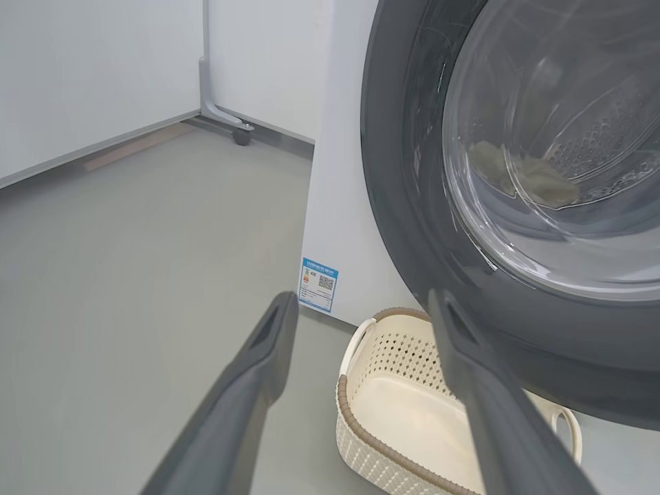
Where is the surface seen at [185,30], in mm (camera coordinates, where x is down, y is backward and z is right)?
(-519, -813, -344)

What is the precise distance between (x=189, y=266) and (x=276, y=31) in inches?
22.46

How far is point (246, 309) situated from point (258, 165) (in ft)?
1.63

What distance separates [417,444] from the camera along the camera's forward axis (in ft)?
1.48

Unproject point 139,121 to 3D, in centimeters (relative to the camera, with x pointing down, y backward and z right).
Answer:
(-30.8, -84.7, -46.3)

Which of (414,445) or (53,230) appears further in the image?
(53,230)

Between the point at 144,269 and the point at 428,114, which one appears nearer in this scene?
the point at 428,114

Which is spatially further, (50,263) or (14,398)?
(50,263)

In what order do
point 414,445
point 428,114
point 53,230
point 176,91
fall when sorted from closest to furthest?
point 428,114 < point 414,445 < point 53,230 < point 176,91

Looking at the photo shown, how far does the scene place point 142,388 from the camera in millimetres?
456

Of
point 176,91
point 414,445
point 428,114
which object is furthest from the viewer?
point 176,91

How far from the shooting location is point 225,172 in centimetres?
90.4

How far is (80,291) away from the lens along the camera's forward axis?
549mm

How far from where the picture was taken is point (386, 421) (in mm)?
470

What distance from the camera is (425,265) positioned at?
1.268 feet

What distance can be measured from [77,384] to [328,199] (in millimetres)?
392

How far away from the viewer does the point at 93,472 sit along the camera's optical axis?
37.7cm

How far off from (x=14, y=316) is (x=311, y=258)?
424 millimetres

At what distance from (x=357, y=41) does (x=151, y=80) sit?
703 mm

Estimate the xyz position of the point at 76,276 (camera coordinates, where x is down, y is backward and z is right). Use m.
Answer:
(0.046, -0.569, -0.406)

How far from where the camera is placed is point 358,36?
1.004 feet

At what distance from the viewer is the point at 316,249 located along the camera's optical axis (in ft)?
1.57

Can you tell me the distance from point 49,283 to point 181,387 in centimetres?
28.6
